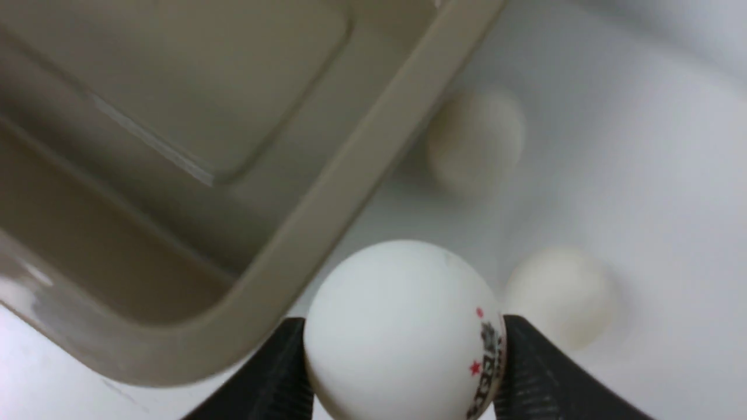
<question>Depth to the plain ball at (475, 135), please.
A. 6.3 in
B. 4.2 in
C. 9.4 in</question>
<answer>C.</answer>
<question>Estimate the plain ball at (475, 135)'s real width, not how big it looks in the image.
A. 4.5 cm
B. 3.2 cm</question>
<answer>A.</answer>
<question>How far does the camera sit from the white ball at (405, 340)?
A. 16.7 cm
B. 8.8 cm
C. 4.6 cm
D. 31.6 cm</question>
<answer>B.</answer>
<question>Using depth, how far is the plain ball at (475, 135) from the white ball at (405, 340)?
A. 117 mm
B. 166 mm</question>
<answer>B.</answer>
